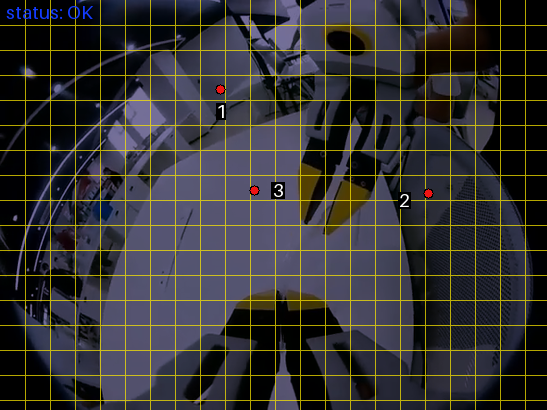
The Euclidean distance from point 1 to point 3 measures 451.7 cm.
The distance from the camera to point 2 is 22.0 cm.
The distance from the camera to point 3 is 50.0 cm.
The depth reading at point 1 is 367.5 cm.
